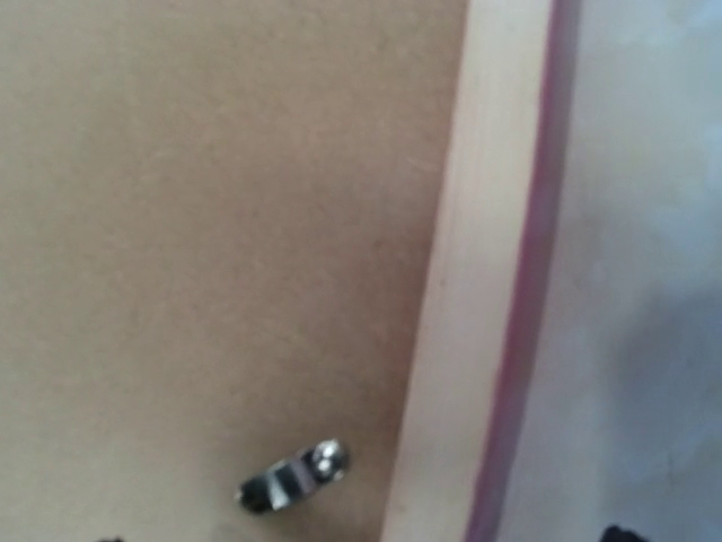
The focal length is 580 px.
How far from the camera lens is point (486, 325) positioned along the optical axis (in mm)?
103

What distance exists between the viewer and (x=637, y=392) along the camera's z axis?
9.6 centimetres

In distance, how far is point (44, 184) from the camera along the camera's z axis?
13.6 cm

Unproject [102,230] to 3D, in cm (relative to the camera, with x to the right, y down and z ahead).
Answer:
(-6.0, -1.0, 12.9)

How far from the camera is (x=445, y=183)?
0.339 ft

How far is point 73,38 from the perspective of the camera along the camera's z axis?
0.14m

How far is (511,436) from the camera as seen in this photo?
0.341ft

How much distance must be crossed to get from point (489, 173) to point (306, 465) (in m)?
0.07

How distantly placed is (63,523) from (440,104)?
0.13m

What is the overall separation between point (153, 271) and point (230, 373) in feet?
0.10

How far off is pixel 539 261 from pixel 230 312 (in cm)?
6.2

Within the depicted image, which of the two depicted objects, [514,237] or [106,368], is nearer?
[514,237]

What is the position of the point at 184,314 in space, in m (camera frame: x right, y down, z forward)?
(-0.037, 0.009, 0.120)

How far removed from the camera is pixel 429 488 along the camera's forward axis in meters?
0.10

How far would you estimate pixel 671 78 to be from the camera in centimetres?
9.6

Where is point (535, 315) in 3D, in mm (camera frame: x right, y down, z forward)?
(33, 8, 104)

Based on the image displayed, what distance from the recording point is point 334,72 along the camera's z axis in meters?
0.11

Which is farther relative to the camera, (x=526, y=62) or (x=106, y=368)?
(x=106, y=368)

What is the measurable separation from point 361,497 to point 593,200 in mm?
72

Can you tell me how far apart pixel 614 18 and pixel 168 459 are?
13.0 cm
